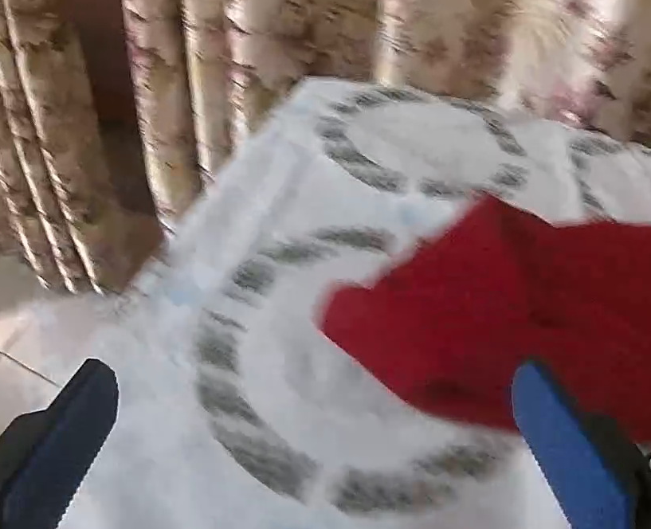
How far into the scene is the spot at pixel (189, 21), counting from the camera?
(a) 261 mm (b) 571 mm
(b)
Tell me how far into the scene the spot at pixel (391, 400) sits, measured from the camera.
(a) 210 mm (b) 114 mm
(a)
How far does the camera sit from the spot at pixel (408, 73)?
(a) 2728 mm (b) 561 mm (c) 1610 mm (d) 951 mm
(b)
What depth would a depth sensor at the camera report for the spot at pixel (243, 43)?
(a) 265 mm (b) 2265 mm (c) 542 mm (d) 1108 mm
(c)
